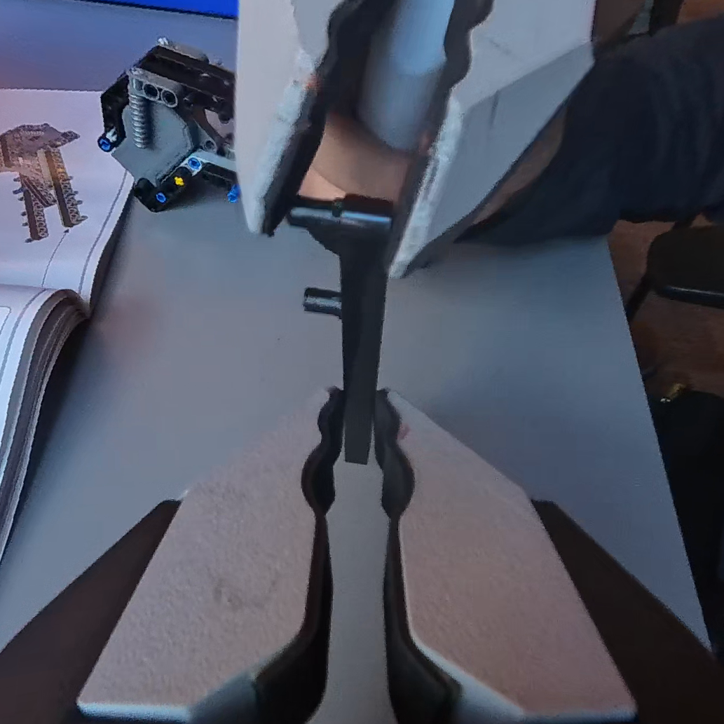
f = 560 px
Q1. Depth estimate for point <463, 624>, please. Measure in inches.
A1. 2.7 in, roughly.

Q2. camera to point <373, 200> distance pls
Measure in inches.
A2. That's 3.8 in.

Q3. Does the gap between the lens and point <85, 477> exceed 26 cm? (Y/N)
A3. N

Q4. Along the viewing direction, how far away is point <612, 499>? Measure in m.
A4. The depth is 0.210 m.

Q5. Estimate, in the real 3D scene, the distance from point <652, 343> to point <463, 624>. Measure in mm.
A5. The distance is about 1466 mm.

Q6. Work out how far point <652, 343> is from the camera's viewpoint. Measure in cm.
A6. Depth: 136.9 cm.

